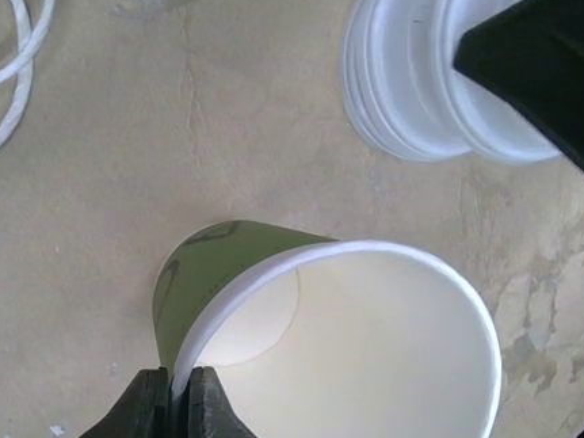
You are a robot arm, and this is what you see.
Compared with the jaws, is the cup seen at 339,328 on the left or the right?
a. right b. left

a.

What's the along-axis gap between the gripper tips and the cup seen at 339,328?
a. 3.8 cm b. 6.9 cm c. 12.6 cm

a.

